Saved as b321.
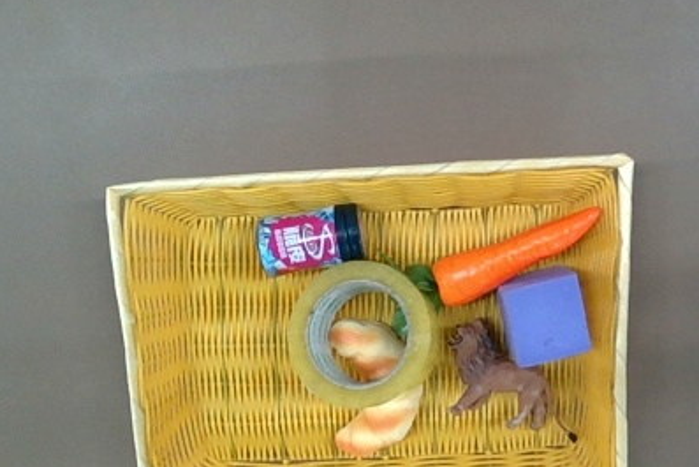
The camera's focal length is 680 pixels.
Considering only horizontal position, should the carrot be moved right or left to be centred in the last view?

left

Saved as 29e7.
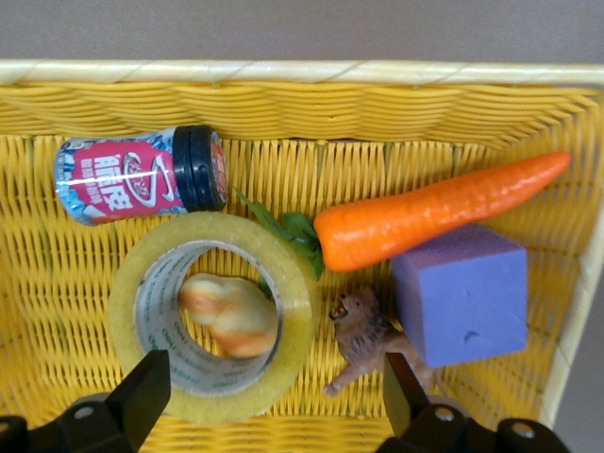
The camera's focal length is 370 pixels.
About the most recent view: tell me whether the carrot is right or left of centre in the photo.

right

